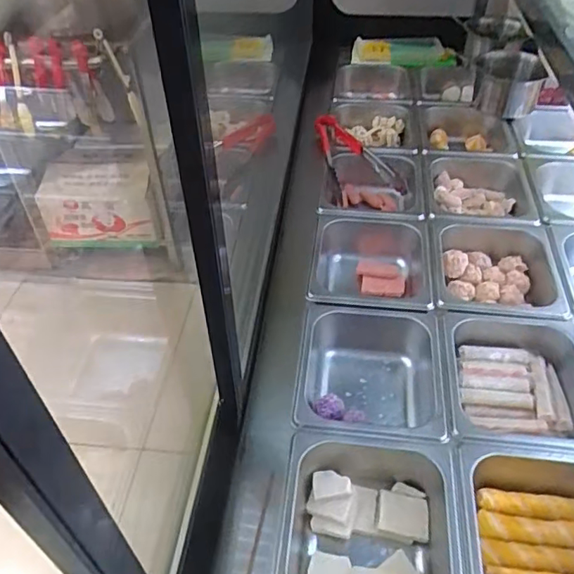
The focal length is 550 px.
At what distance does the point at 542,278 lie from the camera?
0.774 m

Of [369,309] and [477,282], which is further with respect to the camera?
[477,282]

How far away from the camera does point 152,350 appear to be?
69.0 centimetres

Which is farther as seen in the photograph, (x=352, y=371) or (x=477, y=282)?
(x=477, y=282)

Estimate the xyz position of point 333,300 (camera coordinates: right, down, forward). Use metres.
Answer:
(0.058, 0.016, 0.695)

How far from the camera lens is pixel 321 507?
1.769ft

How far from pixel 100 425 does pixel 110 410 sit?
0.062ft

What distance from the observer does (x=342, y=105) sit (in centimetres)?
111.2

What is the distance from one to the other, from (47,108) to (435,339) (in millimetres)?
1128

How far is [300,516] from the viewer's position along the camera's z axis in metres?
0.551

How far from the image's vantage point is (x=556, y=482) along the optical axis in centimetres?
55.4

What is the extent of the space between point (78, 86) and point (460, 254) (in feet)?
3.546

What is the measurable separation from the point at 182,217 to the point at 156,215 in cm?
16.2

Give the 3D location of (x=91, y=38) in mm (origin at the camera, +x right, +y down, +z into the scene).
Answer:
(-485, -616, 1360)

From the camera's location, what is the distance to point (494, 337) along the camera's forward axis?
0.676 metres

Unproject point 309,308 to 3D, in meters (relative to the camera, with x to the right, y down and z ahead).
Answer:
(0.029, 0.027, 0.685)

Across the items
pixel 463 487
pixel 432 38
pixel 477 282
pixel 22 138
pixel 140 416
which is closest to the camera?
pixel 463 487

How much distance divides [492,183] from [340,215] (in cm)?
29.5

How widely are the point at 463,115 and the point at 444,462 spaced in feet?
2.560

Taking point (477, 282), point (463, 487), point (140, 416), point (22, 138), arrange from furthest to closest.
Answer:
point (22, 138) → point (477, 282) → point (140, 416) → point (463, 487)

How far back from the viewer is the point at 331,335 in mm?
692

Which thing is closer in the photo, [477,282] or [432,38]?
[477,282]

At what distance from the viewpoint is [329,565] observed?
51.9 cm
